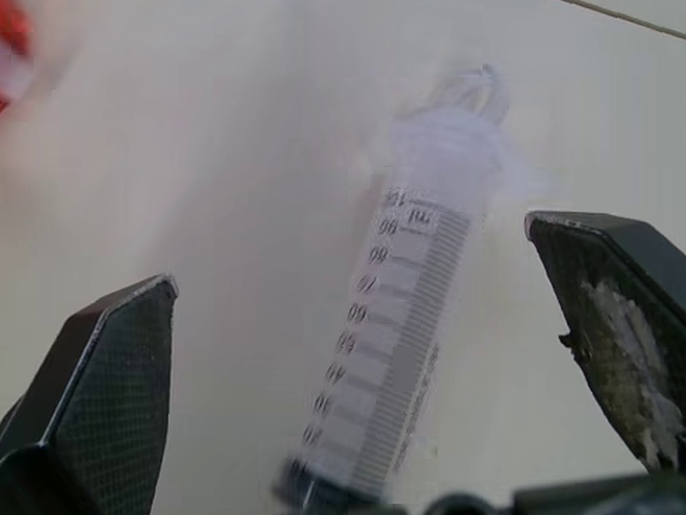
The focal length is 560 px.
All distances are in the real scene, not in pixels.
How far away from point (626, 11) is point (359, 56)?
10.6cm

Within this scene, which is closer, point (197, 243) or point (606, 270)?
point (606, 270)

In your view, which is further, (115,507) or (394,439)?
(394,439)

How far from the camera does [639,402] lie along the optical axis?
74mm

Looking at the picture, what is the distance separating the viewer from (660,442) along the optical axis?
0.071 metres

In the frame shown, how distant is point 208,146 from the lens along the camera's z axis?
0.595ft

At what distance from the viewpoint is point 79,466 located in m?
0.061

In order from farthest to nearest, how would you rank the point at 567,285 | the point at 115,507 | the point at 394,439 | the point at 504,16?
the point at 504,16, the point at 394,439, the point at 567,285, the point at 115,507

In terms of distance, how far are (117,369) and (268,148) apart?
0.394ft

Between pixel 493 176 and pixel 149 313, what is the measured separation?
0.121 m

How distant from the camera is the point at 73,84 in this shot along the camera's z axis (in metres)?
0.183

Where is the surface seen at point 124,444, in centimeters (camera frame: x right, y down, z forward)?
(-2.8, 2.4, 7.1)

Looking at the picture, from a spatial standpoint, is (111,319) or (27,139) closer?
(111,319)

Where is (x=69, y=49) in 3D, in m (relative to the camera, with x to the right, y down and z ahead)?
(-0.096, -0.073, 0.185)

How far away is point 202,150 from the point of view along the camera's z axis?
0.593 ft

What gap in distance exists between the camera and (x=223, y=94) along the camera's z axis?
18.6 cm

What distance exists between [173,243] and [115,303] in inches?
3.76

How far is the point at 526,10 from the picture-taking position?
20.6 centimetres

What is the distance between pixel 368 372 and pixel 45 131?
13.3cm

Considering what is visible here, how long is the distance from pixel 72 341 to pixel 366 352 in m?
0.095

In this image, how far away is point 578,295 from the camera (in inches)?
3.43

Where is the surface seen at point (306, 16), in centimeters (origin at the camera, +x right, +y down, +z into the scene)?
(-1.3, -8.7, 19.6)

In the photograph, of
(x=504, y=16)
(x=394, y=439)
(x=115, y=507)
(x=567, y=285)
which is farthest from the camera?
(x=504, y=16)
